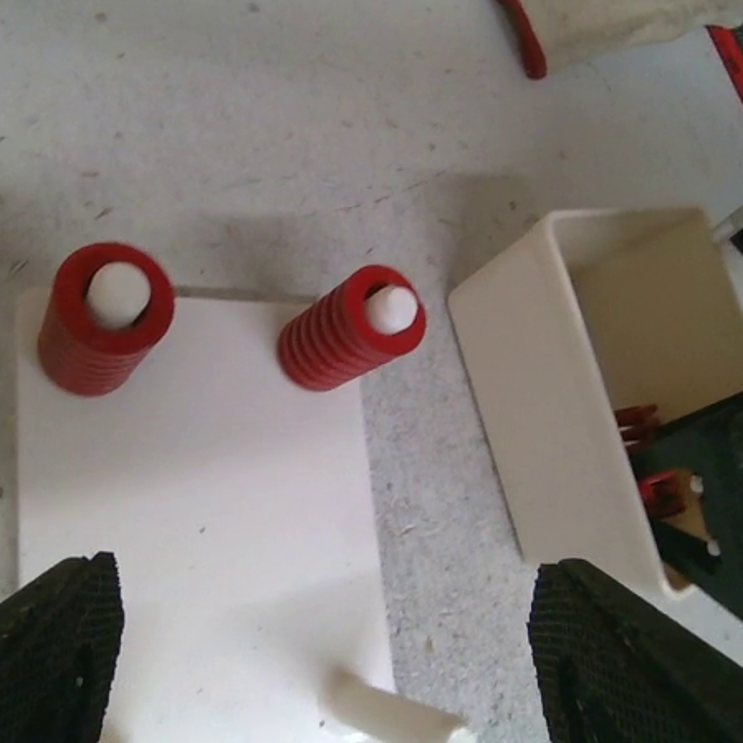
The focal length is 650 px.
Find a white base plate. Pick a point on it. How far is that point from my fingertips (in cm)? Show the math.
Where the fingertips would meet: pixel (334, 597), depth ≈ 9.5 cm
White base plate: pixel (196, 512), depth ≈ 20.9 cm
Ahead = object depth - fingertip depth = 20.9 - 9.5 = 11.4 cm
Right of the fingertips ≈ -4.4 cm
Down from the fingertips ≈ 1.2 cm
Straight-line distance = sqrt(ahead^2 + right^2 + down^2) = sqrt(11.4^2 + (-4.4)^2 + 1.2^2) = 12.3 cm
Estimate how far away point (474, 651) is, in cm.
26.1
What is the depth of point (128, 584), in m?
0.20
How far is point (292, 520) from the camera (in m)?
0.22
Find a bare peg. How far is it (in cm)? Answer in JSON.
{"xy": [399, 723], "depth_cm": 17.9}
